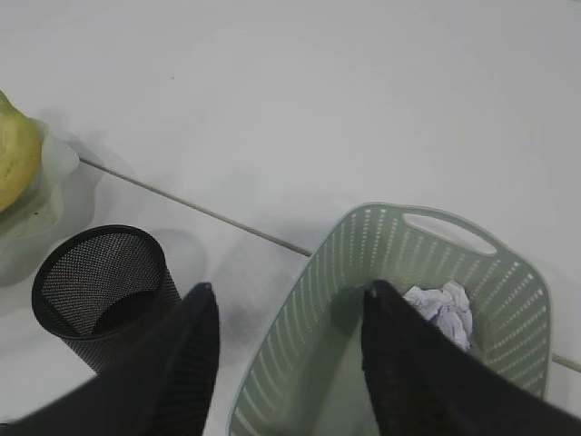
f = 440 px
Query: From where this photo was taken, how far away is the point at (x=189, y=245)? Answer in a sentence.
Result: The point at (x=189, y=245) sits about 426 millimetres away.
Query: What depth does the camera see the basket located at (x=382, y=264) at? Tell me briefly.
Result: Roughly 384 millimetres.
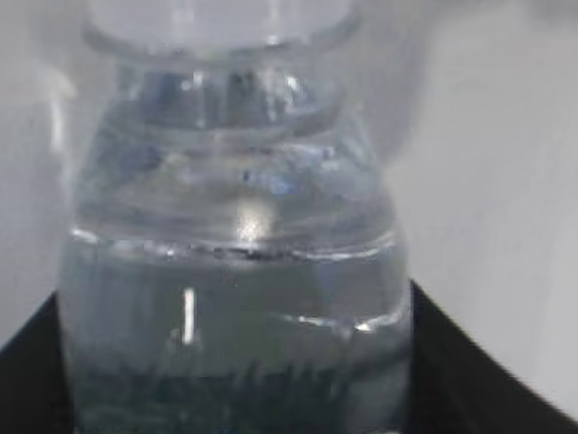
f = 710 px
Query: From where this photo was taken, how far away is the point at (x=50, y=225)? Answer in a sentence.
Result: The point at (x=50, y=225) sits about 132 millimetres away.
Query: What depth does the camera see the point at (x=418, y=198) at? Tell me briefly.
Result: Roughly 139 millimetres.
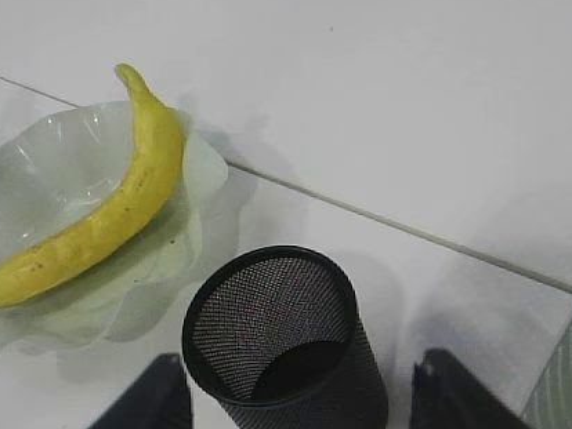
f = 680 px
Query: From where this photo was taken, how far away is the pen holder located at (x=289, y=380)? Answer in a sentence.
Result: The pen holder located at (x=289, y=380) sits about 394 millimetres away.
Query: What depth does the camera see the banana located at (x=93, y=221) at? Tell me briefly.
Result: Roughly 474 millimetres.
